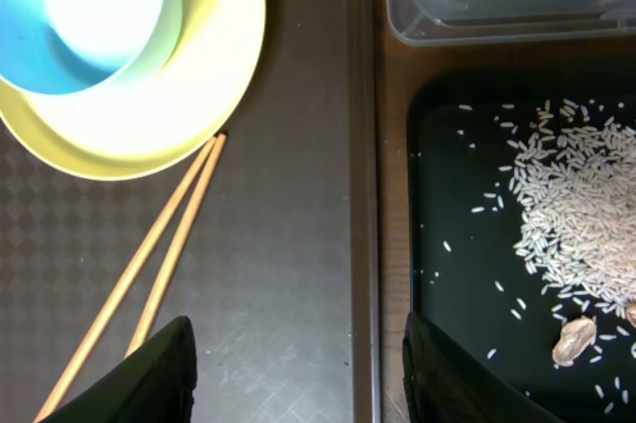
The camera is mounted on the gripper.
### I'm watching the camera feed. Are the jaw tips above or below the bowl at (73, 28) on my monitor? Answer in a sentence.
The jaw tips appear below the bowl at (73, 28) in the photo.

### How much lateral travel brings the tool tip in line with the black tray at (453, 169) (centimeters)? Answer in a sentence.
To be in line with the black tray at (453, 169), the fingertips should slide 8.8 cm right.

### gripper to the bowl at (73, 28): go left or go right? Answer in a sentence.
Aligning the TCP with the bowl at (73, 28) requires a shift to the left.

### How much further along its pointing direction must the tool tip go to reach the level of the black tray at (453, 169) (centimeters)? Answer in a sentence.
The fingertips would draw level with the black tray at (453, 169) after a forward move of 14.4 cm.

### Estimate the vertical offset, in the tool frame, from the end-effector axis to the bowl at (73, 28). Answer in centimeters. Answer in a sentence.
The gripper's vertical error to the bowl at (73, 28), expressed in its own frame, is 6.1 cm up.

